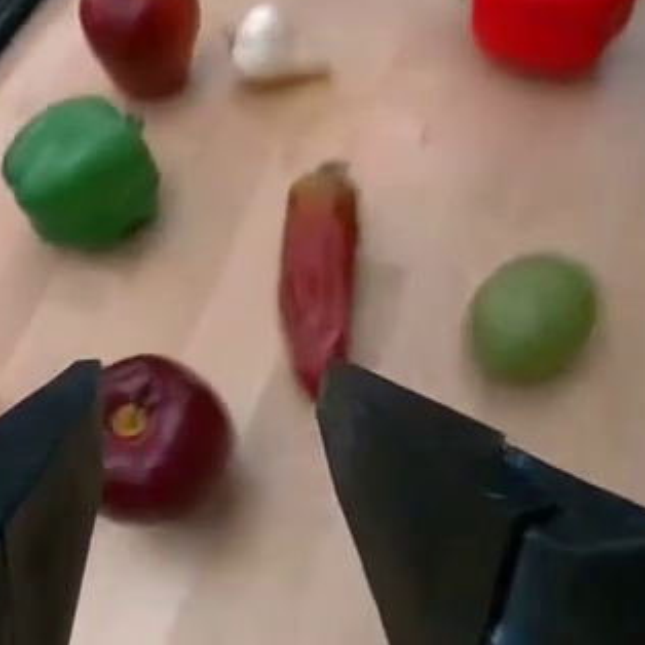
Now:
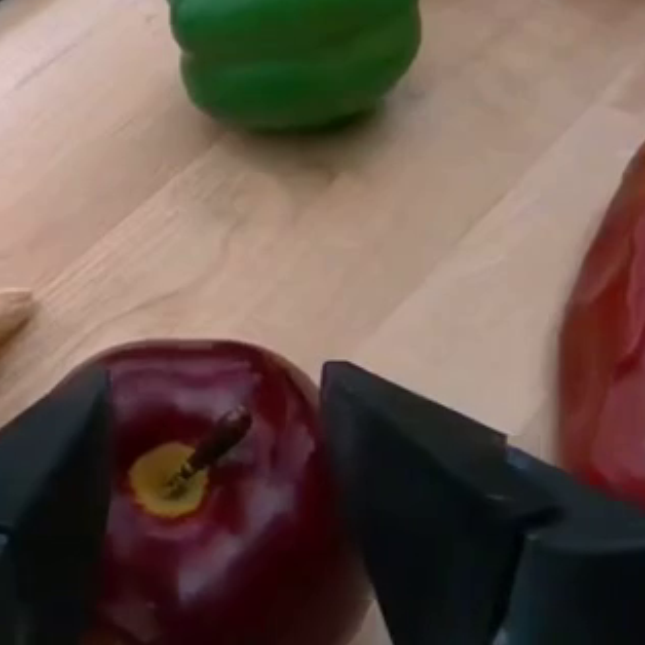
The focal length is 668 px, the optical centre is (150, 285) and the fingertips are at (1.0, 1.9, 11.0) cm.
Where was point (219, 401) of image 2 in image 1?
[137, 382]
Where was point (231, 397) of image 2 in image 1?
[141, 378]
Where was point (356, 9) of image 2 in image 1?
[116, 170]
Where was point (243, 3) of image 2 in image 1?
[56, 185]
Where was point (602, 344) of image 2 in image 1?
[291, 305]
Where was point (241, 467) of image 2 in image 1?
[157, 404]
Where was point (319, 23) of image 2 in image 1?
[100, 185]
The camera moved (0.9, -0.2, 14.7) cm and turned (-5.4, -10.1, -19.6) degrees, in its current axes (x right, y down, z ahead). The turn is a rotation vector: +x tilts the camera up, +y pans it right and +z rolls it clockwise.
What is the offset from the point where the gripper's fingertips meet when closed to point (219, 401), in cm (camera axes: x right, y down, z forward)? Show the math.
Match in image 1: (137, 382)
Lens distortion: small
Corrected for the turn = (137, 382) rotated by (5.4, 10.1, 19.6) degrees = (232, 330)
Shift in y = 330 − 401 = -71 px
Pixels from centre = 330 − 285 = 45 px
Depth = (focal length × move down − pixels from centre × move ahead) / shift = (668 × (-0.2) − 45 × 14.7) / (-71) = (-133.6 − 661.5) / (-71) = -795.1 / (-71) = 11.2 cm
Right of the camera = (x − centre x) × depth / focal length = (219 − 150) × 11.2 / 668 = 1.2 cm
Down from the camera = (y − centre y) × depth / focal length = (401 − 285) × 11.2 / 668 = 1.9 cm
From the fingertips = (right, down, depth) − fingertips = (1.2, 1.9, 11.2) − (1.0, 1.9, 11.0) = (0.2, 0.0, 0.2) cm
Between the fingers? yes
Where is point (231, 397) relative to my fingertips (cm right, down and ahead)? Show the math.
Match in image 1: (141, 378)
Lens distortion: small
Corrected for the turn = (141, 378) rotated by (5.4, 10.1, 19.6) degrees = (237, 328)
Shift in y = 328 − 397 = -69 px
Pixels from centre = 328 − 285 = 43 px
Depth = (focal length × move down − pixels from centre × move ahead) / shift = (668 × (-0.2) − 43 × 14.7) / (-69) = (-133.6 − 632.1) / (-69) = -765.7 / (-69) = 11.1 cm
Right of the camera = (x − centre x) × depth / focal length = (231 − 150) × 11.1 / 668 = 1.3 cm
Down from the camera = (y − centre y) × depth / focal length = (397 − 285) × 11.1 / 668 = 1.9 cm
From the fingertips = (right, down, depth) − fingertips = (1.3, 1.9, 11.1) − (1.0, 1.9, 11.0) = (0.3, 0.0, 0.1) cm
Between the fingers? yes
